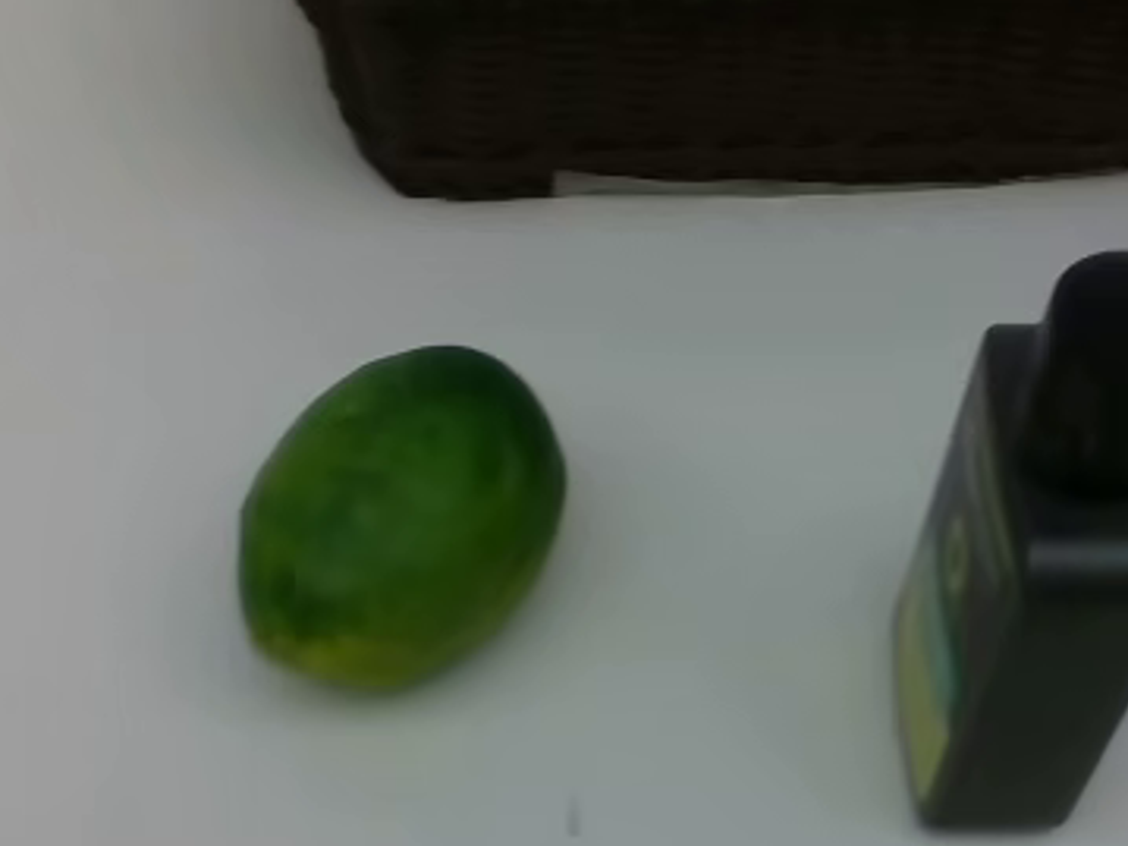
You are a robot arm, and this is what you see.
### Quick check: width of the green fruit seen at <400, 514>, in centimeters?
8.1 cm.

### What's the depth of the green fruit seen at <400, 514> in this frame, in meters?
0.388 m.

